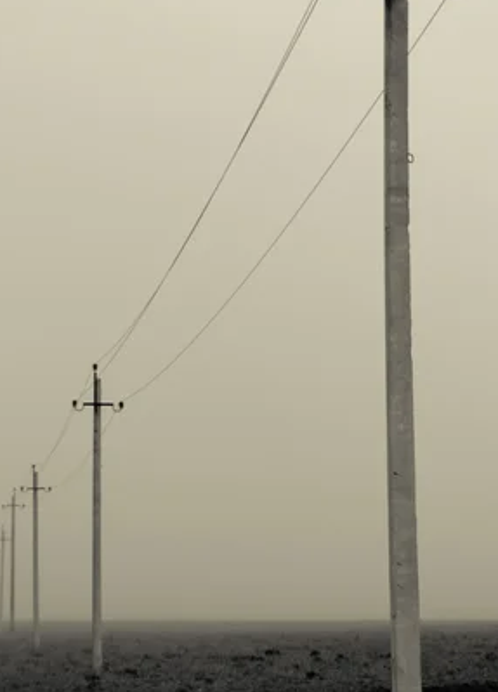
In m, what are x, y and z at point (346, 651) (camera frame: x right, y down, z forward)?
(4.09, 12.82, 61.33)

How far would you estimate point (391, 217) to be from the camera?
57.1ft

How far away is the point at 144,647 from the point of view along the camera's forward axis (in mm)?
75069

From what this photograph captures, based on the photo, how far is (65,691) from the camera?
36487 mm

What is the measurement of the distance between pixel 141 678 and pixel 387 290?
84.1 ft

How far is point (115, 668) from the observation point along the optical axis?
4664cm

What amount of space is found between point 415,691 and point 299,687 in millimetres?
19153

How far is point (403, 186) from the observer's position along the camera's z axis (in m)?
17.5

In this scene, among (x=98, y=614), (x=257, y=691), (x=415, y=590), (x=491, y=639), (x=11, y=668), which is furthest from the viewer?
(x=491, y=639)

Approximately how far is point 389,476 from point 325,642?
64.4 m

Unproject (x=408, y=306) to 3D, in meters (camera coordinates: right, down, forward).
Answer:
(1.92, -0.48, 17.30)

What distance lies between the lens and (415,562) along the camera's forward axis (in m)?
16.8

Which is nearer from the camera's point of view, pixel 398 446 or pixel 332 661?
pixel 398 446

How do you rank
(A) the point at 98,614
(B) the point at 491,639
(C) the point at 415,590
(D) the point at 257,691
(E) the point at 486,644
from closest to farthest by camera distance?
(C) the point at 415,590, (D) the point at 257,691, (A) the point at 98,614, (E) the point at 486,644, (B) the point at 491,639

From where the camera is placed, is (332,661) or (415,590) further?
(332,661)

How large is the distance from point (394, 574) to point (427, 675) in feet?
78.5

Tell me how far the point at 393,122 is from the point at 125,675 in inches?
1094

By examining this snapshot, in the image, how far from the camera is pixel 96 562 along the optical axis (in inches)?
1731

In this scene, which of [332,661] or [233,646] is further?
[233,646]

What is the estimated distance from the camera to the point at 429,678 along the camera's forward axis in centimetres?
3793

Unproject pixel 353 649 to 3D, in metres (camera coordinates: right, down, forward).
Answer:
(4.56, 13.25, 63.72)

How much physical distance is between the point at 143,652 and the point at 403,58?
49.4 metres

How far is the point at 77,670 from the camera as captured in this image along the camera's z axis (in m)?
47.2
